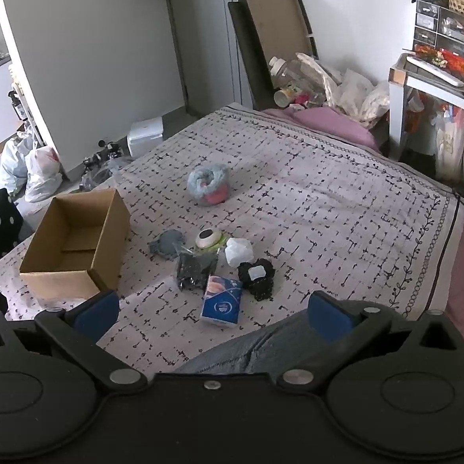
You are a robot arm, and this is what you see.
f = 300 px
the cardboard box near (73, 257) vs the blue tissue pack nearer: the blue tissue pack
width of the blue tissue pack: 5 cm
